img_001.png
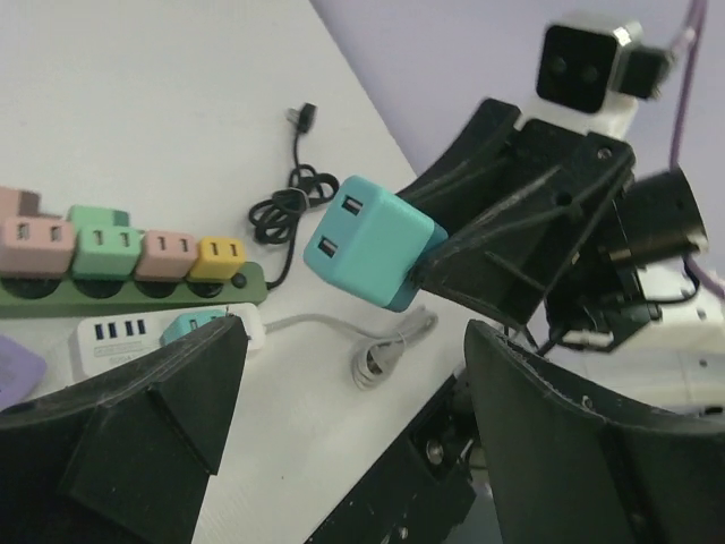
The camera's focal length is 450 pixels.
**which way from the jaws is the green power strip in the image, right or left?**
left

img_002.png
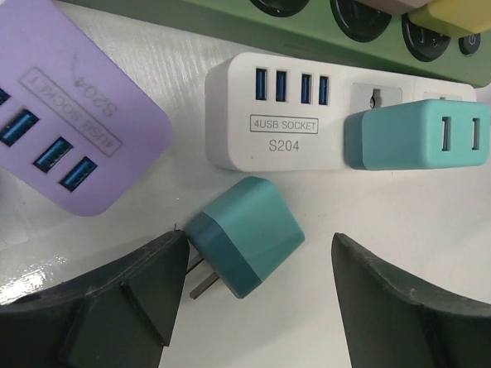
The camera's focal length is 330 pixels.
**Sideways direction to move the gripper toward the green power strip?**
right

